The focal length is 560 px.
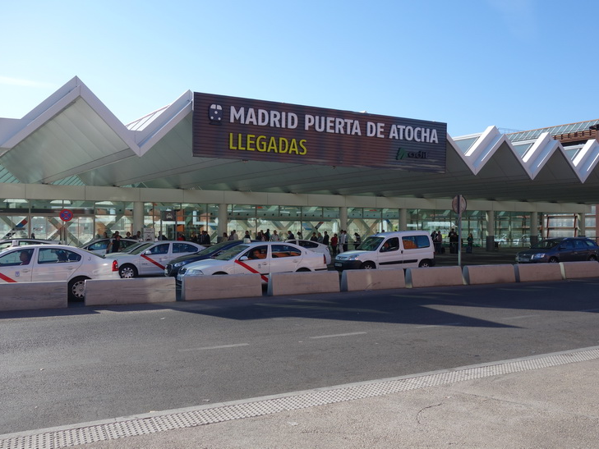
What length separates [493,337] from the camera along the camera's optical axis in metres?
9.60

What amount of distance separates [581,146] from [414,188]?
9.02 m

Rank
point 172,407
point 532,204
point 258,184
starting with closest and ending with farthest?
point 172,407 < point 258,184 < point 532,204

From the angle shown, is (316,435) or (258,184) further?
(258,184)

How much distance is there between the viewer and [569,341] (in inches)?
364

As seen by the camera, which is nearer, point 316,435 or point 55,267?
point 316,435

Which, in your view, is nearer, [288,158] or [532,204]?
[288,158]

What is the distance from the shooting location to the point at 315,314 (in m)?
12.0

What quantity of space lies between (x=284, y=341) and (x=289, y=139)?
1168 centimetres

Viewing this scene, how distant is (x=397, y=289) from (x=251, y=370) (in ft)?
34.1

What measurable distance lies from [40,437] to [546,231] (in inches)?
2337

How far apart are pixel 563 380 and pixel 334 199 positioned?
99.2ft

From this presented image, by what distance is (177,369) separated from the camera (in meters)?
7.36

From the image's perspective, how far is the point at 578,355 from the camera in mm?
8055

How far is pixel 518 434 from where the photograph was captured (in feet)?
16.0

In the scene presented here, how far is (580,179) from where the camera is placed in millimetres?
27107

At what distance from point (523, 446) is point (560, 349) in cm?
463

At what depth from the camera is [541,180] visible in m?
30.0

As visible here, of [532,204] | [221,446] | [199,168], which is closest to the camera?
[221,446]

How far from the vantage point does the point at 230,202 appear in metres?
33.0

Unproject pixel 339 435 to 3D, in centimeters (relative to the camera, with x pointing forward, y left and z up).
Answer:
(489, -35, -184)

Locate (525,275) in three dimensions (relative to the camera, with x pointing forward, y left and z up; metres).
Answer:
(19.64, -7.94, -1.79)

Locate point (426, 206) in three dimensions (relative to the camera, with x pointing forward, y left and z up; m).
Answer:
(41.11, -9.35, 1.33)
